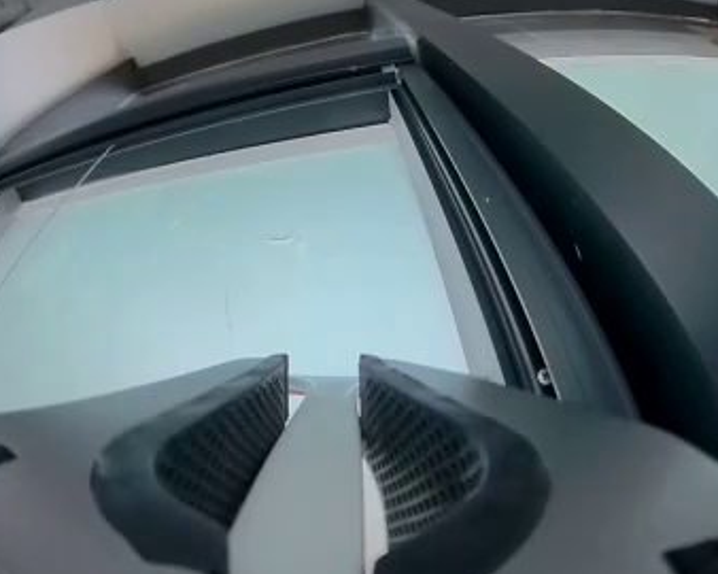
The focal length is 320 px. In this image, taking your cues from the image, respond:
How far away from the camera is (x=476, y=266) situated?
193mm

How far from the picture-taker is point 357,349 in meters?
0.239

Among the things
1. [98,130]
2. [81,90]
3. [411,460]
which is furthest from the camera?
[81,90]

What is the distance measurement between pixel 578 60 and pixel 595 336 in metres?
0.701

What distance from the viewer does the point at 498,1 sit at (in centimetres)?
76.1

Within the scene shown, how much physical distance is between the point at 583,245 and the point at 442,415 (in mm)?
121

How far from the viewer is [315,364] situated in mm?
236

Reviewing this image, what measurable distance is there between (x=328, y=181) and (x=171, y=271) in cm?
20.2

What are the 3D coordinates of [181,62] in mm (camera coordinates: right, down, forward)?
(-636, -772, 846)

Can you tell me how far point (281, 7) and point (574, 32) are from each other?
38.64 inches

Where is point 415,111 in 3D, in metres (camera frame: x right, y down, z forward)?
(0.060, -0.170, 0.284)

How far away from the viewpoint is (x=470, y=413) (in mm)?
76

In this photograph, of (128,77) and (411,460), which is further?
(128,77)

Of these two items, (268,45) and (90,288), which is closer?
(90,288)

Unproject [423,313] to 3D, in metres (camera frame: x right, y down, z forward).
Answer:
(0.049, 0.021, 0.247)

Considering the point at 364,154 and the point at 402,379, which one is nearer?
the point at 402,379

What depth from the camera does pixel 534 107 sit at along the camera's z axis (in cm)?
18.1

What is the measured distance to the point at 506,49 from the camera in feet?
0.817

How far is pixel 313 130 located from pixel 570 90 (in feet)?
1.079

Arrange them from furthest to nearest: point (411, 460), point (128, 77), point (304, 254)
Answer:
1. point (128, 77)
2. point (304, 254)
3. point (411, 460)

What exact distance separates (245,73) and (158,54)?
91.8cm

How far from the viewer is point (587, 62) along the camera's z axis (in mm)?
487

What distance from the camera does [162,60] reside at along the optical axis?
83.2cm
